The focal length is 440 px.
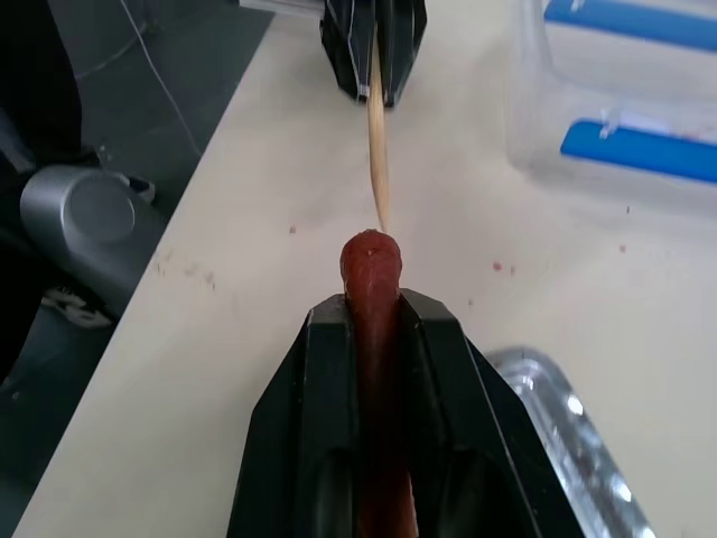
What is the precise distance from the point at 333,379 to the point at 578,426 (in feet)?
0.51

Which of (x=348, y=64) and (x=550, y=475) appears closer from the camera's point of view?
(x=550, y=475)

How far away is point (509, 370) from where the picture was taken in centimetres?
19.0

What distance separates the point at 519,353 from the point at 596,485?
5.7 cm

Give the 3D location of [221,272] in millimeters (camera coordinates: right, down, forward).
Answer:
(-62, 2, 210)

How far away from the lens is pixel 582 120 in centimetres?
22.3

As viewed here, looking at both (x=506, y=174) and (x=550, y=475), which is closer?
(x=550, y=475)

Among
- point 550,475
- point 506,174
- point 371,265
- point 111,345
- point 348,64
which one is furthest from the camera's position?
point 506,174

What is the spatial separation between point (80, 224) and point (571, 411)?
0.36 meters

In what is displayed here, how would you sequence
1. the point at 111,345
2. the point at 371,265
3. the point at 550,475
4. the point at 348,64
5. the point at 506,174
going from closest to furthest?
the point at 550,475, the point at 371,265, the point at 348,64, the point at 111,345, the point at 506,174

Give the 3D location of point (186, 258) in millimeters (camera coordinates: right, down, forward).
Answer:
(-80, -5, 212)

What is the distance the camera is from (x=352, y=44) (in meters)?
0.13

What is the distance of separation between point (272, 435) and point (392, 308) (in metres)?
0.04

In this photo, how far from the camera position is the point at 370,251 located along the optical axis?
3.42 inches

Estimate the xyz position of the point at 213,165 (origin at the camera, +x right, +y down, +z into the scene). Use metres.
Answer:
(-0.077, -0.057, 0.243)

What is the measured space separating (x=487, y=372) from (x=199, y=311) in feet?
0.52

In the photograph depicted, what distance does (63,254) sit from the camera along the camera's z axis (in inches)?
14.05

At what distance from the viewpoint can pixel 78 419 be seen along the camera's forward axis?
16.8 cm

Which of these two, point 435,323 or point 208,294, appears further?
point 208,294

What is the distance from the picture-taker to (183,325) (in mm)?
195

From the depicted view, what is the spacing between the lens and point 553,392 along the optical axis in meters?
0.18

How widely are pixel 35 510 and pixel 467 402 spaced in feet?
0.55

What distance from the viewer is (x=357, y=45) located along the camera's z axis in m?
0.13
